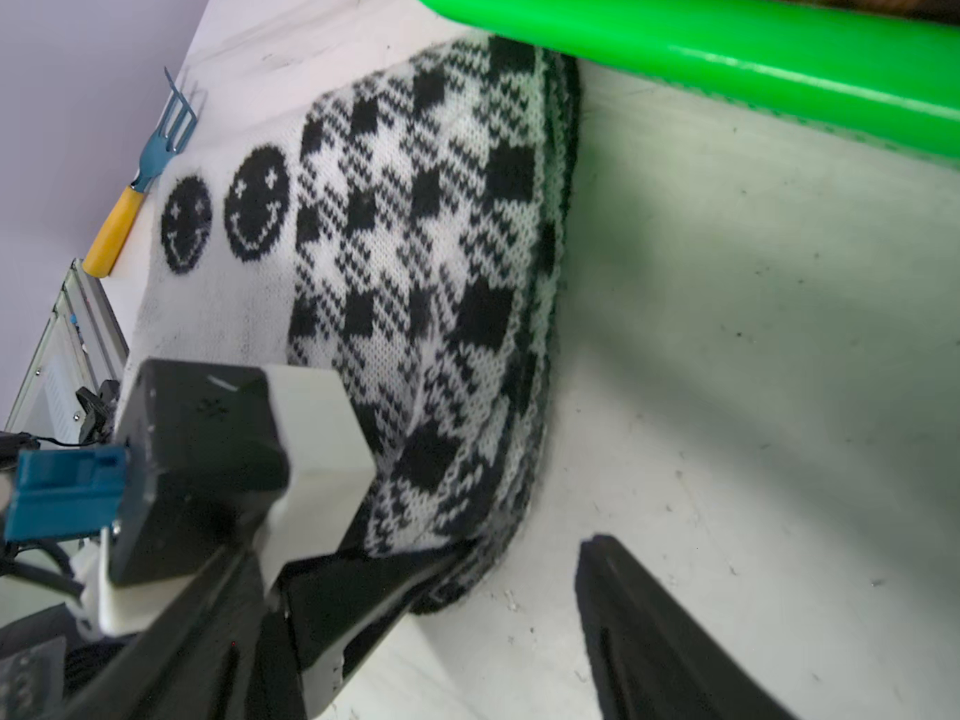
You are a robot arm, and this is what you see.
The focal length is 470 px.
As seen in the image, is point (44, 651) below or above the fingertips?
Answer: Point (44, 651) appears below the fingertips in the image.
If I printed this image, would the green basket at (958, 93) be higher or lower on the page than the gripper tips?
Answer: The green basket at (958, 93) is higher in the image.
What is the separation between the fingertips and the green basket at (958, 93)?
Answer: About 4.6 inches straight-line.
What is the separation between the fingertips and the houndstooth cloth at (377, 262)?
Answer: About 4.5 inches straight-line.
